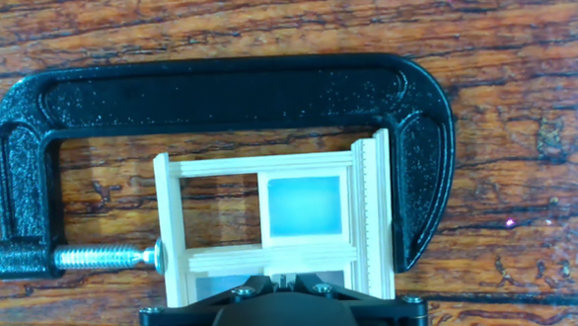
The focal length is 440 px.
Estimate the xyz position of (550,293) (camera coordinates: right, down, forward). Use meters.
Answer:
(0.182, 0.091, 0.310)

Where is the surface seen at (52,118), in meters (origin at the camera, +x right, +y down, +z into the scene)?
(-0.152, -0.029, 0.288)

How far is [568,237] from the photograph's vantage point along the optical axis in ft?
1.003

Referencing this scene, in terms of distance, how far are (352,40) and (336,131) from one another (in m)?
0.060

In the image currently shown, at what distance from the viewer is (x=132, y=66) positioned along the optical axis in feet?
0.938

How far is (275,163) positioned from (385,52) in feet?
0.322

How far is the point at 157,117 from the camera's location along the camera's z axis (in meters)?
0.288

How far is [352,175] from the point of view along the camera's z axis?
290 millimetres

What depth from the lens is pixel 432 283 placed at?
1.019 ft

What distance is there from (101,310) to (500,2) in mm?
341

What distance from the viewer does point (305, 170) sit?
0.293 m

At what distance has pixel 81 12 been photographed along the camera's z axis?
0.294 metres

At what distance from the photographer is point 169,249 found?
286 mm

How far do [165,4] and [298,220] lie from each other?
16.7cm

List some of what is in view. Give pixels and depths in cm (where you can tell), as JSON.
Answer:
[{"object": "black C-clamp", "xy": [214, 93], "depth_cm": 28.5}, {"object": "sliding window", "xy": [274, 221]}]
